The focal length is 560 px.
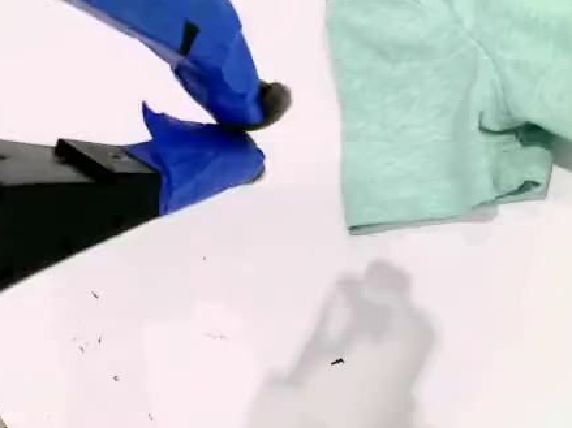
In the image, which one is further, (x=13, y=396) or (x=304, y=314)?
(x=13, y=396)

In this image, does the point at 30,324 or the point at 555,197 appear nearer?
the point at 555,197

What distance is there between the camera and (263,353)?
8.81 inches

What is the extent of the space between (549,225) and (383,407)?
0.08 m

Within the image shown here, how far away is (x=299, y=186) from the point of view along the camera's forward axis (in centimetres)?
22.9

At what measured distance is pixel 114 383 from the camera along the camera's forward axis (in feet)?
0.91

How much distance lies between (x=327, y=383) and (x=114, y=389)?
4.75 inches

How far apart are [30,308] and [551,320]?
0.28m

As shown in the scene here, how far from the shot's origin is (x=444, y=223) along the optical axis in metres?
0.19

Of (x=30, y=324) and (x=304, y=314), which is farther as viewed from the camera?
(x=30, y=324)

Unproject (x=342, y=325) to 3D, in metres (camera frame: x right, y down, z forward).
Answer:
(0.020, 0.044, 0.204)

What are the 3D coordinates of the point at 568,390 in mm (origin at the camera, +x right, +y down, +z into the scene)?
(76, 52, 157)

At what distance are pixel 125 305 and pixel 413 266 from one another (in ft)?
0.51

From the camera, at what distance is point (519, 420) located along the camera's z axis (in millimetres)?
163

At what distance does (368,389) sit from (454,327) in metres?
0.04

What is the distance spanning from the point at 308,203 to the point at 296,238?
0.053 feet

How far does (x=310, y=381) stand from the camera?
8.16 inches

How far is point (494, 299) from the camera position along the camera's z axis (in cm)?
17.2

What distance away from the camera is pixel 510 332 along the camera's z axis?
16.8cm

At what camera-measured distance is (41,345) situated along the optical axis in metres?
0.32

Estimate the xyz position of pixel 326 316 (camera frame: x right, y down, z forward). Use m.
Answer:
(0.015, 0.041, 0.209)
